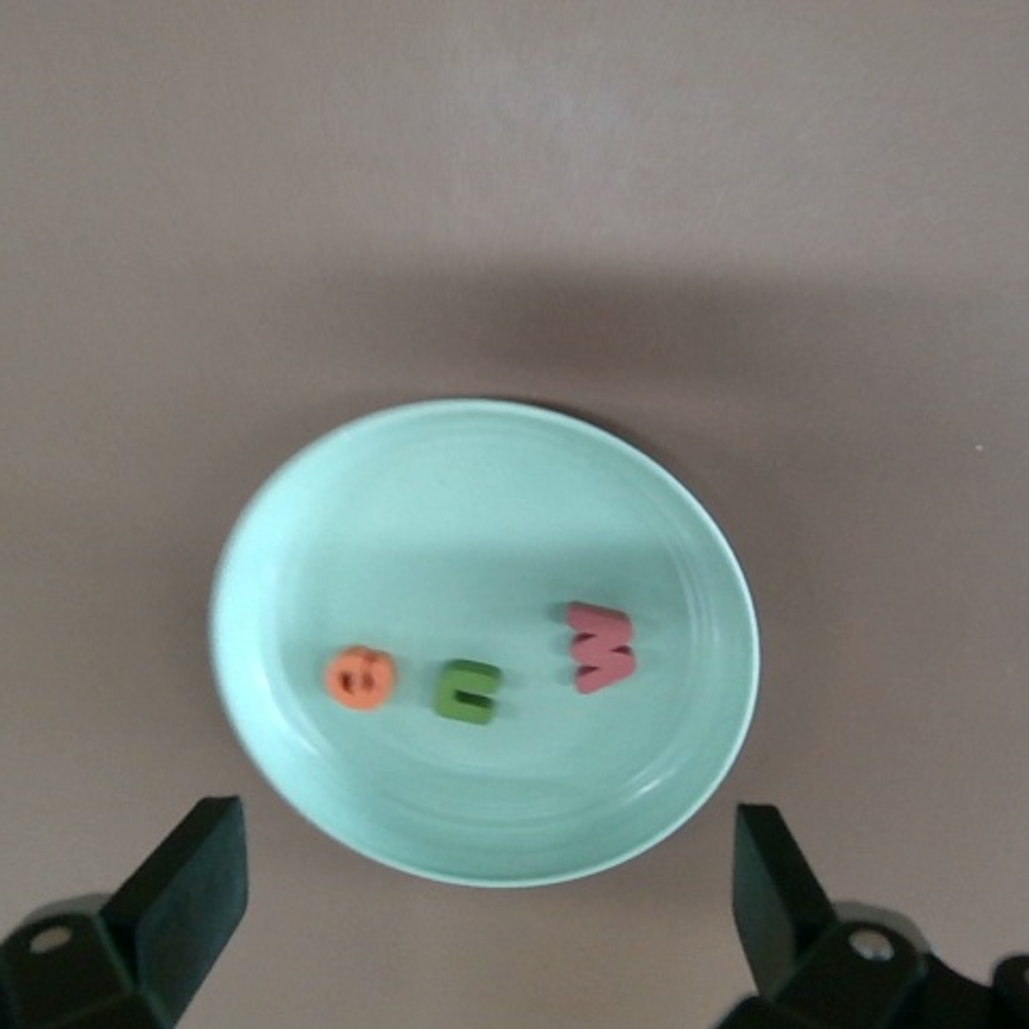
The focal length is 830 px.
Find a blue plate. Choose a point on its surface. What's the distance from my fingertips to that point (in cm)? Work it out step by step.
Where the fingertips would meet: at (497, 819), depth ≈ 16.4 cm
Blue plate: at (434, 534), depth ≈ 30.9 cm
Ahead = object depth - fingertip depth = 30.9 - 16.4 = 14.5 cm
Right of the fingertips ≈ -3.3 cm
Down from the fingertips ≈ -5.3 cm
Straight-line distance = √(ahead² + right² + down²) = √(14.5² + (-3.3)² + (-5.3)²) = 15.8 cm
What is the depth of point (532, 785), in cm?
34.0
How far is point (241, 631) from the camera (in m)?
0.31
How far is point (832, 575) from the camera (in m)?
0.31
